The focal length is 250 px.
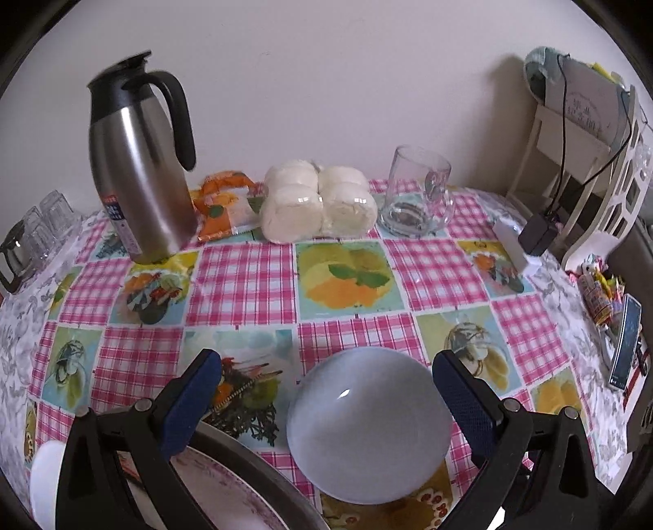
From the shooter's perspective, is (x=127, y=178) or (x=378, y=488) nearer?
(x=378, y=488)

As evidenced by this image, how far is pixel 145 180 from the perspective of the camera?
22.1cm

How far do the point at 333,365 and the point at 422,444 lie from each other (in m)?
0.095

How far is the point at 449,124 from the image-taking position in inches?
15.76

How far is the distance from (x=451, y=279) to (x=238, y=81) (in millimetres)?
449

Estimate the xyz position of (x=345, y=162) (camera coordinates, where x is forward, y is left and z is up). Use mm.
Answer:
(446, -38, 229)

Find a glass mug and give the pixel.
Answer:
(418, 200)

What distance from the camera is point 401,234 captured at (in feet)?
1.168

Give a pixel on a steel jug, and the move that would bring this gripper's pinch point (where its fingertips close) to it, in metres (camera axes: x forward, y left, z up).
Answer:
(139, 171), offset (0.079, 0.214, 0.160)

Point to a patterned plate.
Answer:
[229, 489]

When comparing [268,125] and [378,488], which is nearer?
[378,488]

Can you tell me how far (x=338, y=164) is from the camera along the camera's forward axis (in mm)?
448

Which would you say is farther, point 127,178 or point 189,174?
point 189,174

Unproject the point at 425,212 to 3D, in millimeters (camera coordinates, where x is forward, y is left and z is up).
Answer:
(314, -136, 92)

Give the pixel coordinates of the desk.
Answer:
[245, 281]

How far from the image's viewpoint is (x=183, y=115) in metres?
0.185

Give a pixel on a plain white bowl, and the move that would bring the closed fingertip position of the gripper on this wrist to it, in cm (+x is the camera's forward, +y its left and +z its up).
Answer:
[369, 424], offset (4.4, -3.6, -8.0)

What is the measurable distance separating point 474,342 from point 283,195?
278 mm

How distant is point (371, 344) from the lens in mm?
240

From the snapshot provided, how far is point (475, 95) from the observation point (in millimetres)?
346

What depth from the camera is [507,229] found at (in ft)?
1.155

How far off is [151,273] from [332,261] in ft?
0.807
